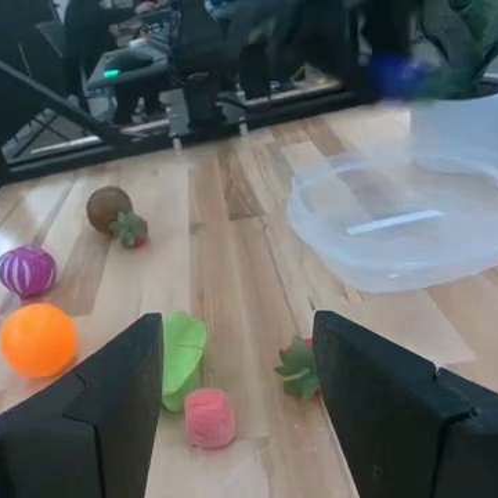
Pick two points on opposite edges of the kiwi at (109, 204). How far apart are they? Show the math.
True span ≈ 5.0 cm
Opposite edges: (93, 225), (122, 190)
Span in the image = sqrt((122 - 93)^2 + (225 - 190)^2) = 45 px
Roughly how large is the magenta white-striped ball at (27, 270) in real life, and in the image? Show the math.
True span ≈ 4.8 cm
Opposite edges: (8, 251), (46, 288)
Span in the image = sqrt((46 - 8)^2 + (288 - 251)^2) = 53 px
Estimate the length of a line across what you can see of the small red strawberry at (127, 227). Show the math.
True span ≈ 3.7 cm
Opposite edges: (117, 217), (143, 242)
Span in the image = sqrt((143 - 117)^2 + (242 - 217)^2) = 36 px
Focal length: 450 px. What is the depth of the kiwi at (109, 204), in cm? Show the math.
Distance = focal length * true span / span in the image = 450 * 5.0 / 45 = 50.0 cm
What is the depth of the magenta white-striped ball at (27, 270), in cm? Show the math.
Distance = focal length * true span / span in the image = 450 * 4.8 / 53 = 40.8 cm
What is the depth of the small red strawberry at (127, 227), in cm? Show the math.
Distance = focal length * true span / span in the image = 450 * 3.7 / 36 = 46.2 cm
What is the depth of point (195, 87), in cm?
68.6
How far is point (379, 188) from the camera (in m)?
0.46
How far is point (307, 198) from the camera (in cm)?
40.8
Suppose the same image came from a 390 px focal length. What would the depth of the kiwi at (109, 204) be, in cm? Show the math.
Distance = focal length * true span / span in the image = 390 * 5.0 / 45 = 43.3 cm
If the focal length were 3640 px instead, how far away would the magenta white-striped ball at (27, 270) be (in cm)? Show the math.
Distance = focal length * true span / span in the image = 3640 * 4.8 / 53 = 329.7 cm
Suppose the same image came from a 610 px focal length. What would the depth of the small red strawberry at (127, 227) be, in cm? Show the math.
Distance = focal length * true span / span in the image = 610 * 3.7 / 36 = 62.7 cm
